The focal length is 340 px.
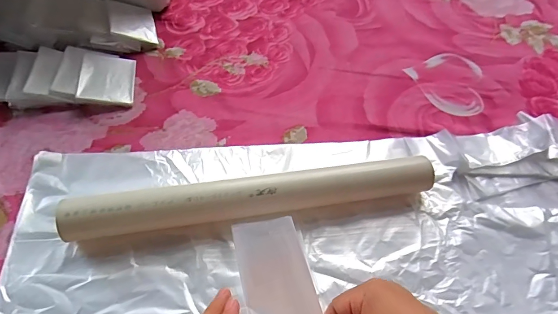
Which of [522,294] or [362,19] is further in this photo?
[362,19]

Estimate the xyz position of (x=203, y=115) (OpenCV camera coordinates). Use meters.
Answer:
(-0.095, -0.051, 0.430)

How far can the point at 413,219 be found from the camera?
0.36m

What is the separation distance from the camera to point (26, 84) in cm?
40.3

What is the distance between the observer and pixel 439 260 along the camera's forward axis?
1.099 ft

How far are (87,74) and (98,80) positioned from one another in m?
0.01

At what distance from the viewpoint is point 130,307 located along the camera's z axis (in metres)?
0.29

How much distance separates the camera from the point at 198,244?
326mm

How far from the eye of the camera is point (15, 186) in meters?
0.36

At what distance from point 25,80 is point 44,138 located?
0.260 ft

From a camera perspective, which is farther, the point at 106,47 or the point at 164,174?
the point at 106,47

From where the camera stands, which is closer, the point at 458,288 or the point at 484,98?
the point at 458,288

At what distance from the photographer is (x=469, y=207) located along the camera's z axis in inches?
14.50

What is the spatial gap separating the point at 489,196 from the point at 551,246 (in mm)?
71

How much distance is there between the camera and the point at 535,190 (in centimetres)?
39.5

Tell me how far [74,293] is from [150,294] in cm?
6.5

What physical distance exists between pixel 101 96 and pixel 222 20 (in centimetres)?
22.9

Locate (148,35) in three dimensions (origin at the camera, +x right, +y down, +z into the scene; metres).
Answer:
(-0.185, -0.171, 0.484)

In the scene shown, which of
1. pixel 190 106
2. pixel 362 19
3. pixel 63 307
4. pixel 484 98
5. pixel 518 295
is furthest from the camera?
pixel 362 19

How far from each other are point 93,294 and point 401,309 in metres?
0.26

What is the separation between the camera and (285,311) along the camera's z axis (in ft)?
0.94

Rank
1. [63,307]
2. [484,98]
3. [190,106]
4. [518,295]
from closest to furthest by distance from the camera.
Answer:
[63,307], [518,295], [190,106], [484,98]

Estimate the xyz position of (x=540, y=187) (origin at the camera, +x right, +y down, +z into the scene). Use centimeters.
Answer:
(30.3, 3.5, 39.8)
